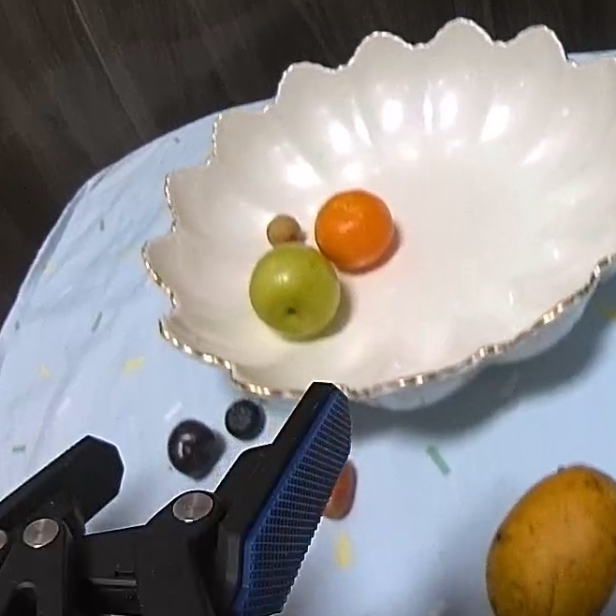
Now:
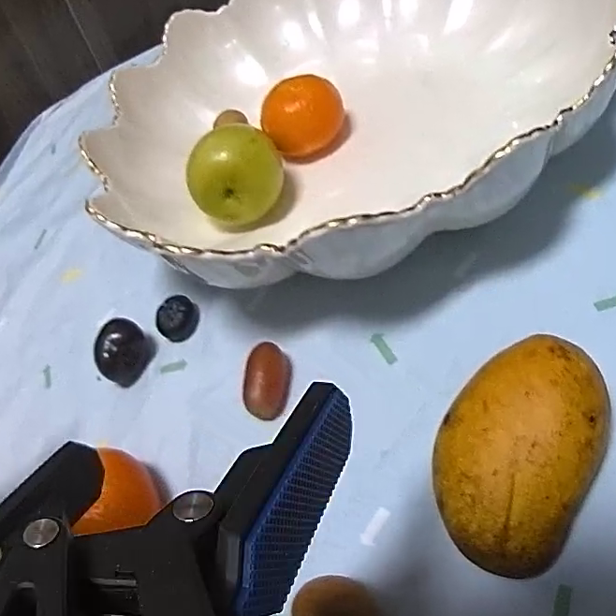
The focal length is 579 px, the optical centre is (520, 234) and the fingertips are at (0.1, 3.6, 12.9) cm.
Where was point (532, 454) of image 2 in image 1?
[569, 569]
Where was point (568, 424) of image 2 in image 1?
[599, 546]
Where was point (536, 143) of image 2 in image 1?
[579, 305]
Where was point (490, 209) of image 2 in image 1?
[536, 349]
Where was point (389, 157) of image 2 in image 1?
[437, 275]
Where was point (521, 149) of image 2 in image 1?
[567, 312]
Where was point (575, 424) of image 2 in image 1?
[605, 546]
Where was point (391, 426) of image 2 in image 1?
[447, 531]
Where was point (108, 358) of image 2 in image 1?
[182, 457]
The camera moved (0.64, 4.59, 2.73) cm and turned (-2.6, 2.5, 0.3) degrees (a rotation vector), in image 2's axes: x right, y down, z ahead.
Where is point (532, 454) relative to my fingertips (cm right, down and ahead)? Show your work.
Same point in image 1: (569, 569)
Lens distortion: too large to triangulate
Depth by eye ≈ 15.1 cm
Right of the camera ≈ 0.3 cm
Down from the camera ≈ 6.1 cm
Offset = (right, down, depth) − fingertips = (0.3, 6.1, 15.1) − (0.1, 3.6, 12.9) = (0.2, 2.5, 2.2) cm
Would the fingertips close on that exact spot? no
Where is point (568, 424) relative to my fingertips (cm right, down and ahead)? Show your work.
Same point in image 1: (599, 546)
Lens distortion: too large to triangulate
Depth by eye ≈ 15.6 cm
Right of the camera ≈ 1.4 cm
Down from the camera ≈ 5.3 cm
Offset = (right, down, depth) − fingertips = (1.4, 5.3, 15.6) − (0.1, 3.6, 12.9) = (1.3, 1.7, 2.7) cm
Would the fingertips close on that exact spot? no
